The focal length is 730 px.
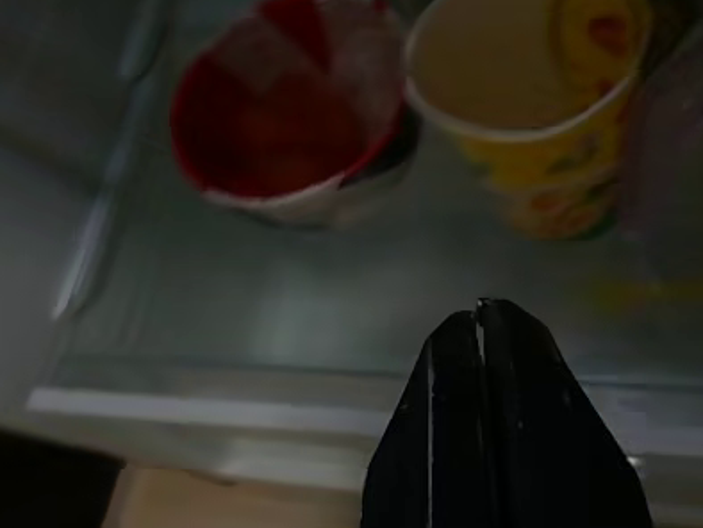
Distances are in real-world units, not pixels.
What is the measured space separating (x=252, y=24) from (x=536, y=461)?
31.6cm

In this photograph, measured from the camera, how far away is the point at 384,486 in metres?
0.077

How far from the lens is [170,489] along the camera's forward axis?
62.8 cm

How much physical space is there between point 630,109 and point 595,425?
7.74 inches

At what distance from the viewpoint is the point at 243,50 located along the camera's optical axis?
13.98 inches

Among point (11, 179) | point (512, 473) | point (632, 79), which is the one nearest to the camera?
point (512, 473)

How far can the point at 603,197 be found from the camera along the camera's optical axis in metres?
0.282

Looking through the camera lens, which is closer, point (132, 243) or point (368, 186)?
point (368, 186)

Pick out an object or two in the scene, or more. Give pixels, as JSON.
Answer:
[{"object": "yellow cup", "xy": [534, 88]}]

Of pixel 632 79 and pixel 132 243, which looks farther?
pixel 132 243

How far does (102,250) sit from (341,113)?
0.180m

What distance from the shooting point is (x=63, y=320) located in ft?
1.424

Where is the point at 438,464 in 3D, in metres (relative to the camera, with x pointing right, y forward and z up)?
(0.009, 0.074, -0.020)

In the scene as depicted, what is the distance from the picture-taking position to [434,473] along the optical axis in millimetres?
73

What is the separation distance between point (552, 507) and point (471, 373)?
0.020 m

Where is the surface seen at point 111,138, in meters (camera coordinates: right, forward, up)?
(-0.149, 0.460, 0.079)

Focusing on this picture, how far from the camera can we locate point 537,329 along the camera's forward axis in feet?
0.298

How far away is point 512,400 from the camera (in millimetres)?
80
